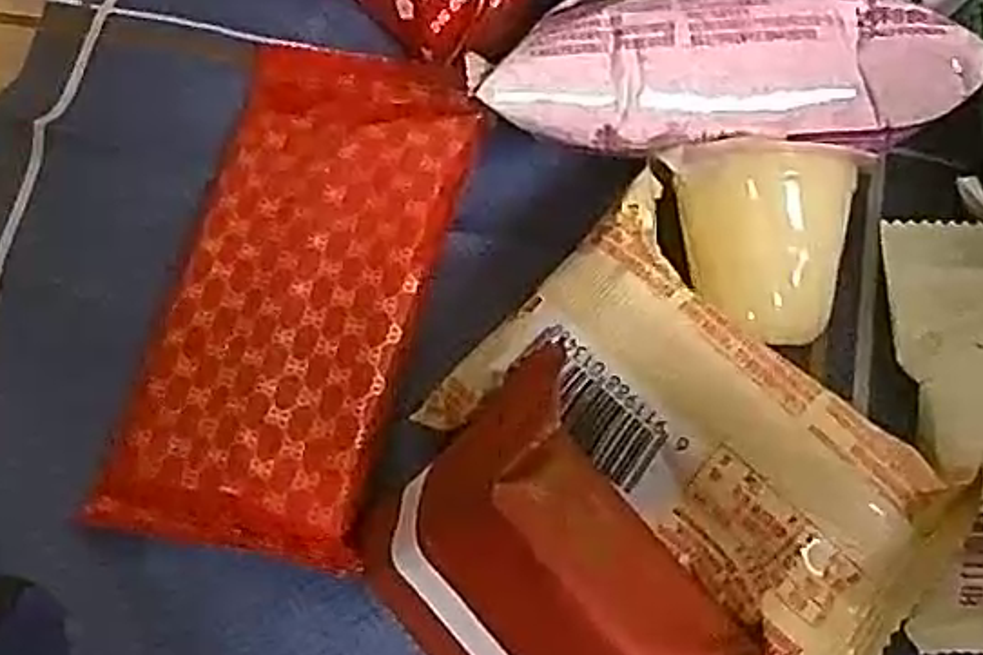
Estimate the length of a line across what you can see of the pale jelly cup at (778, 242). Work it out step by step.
Real span ≈ 3.3 cm
Edges: (681, 223), (843, 256)
Span in pixels = √((843 − 681)² + (256 − 223)²) = 165 px
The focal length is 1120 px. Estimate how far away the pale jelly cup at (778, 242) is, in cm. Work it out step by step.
Depth = focal length × real span / span in pixels = 1120 × 3.3 / 165 = 22.4 cm
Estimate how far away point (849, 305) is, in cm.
22.9
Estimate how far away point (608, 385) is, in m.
0.189
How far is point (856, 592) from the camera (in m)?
0.175
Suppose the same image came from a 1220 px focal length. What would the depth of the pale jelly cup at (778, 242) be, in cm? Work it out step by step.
Depth = focal length × real span / span in pixels = 1220 × 3.3 / 165 = 24.4 cm
